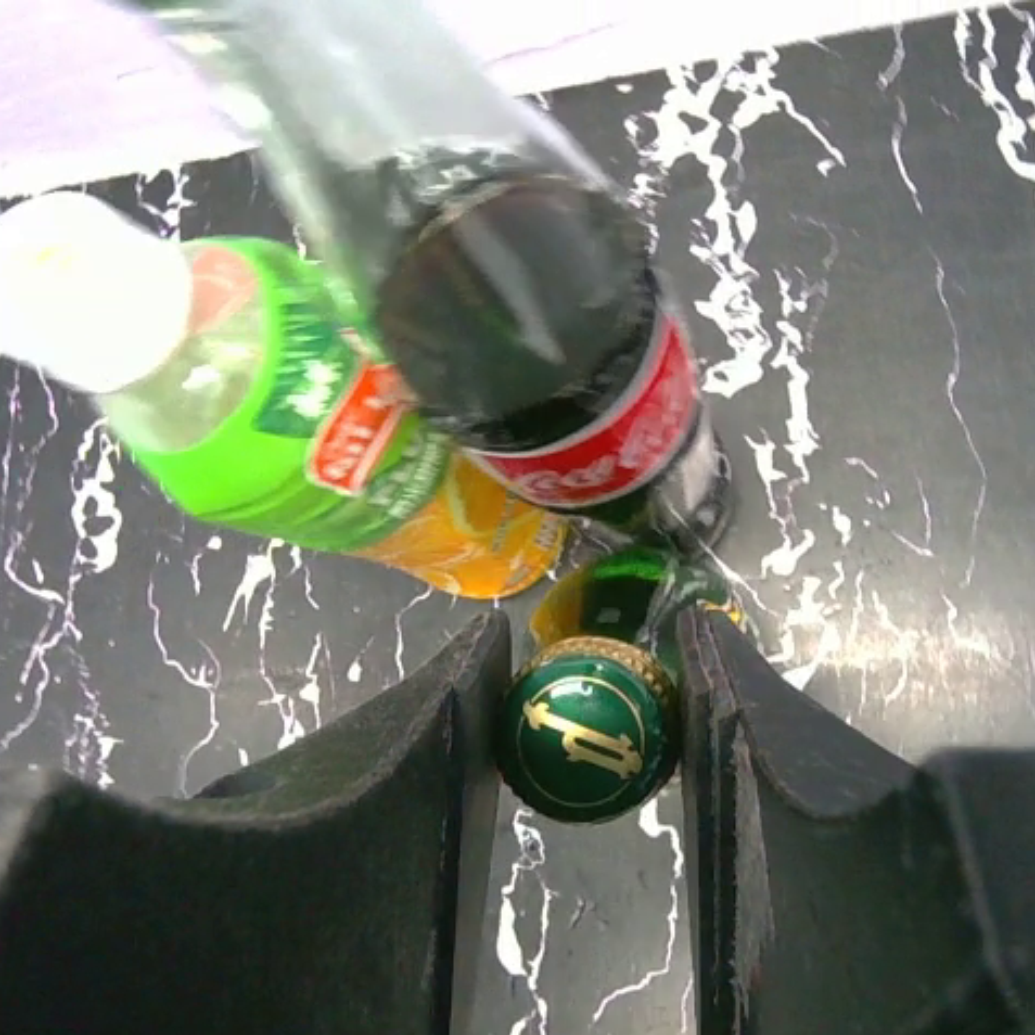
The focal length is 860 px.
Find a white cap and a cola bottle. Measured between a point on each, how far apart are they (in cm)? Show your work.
White cap: at (72, 291), depth ~ 14.3 cm
Cola bottle: at (493, 254), depth ~ 14.0 cm
Difference across the image ~ 7.2 cm
Depth difference = 14.3 - 14.0 = 0.3 cm
Distance = sqrt(difference across the image**2 + depth difference**2) = sqrt(7.2**2 + 0.3**2) = 7.2 cm
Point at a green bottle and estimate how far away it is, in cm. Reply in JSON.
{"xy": [589, 727], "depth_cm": 12.4}
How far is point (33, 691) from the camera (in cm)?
37.5
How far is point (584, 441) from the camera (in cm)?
17.7
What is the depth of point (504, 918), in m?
0.321
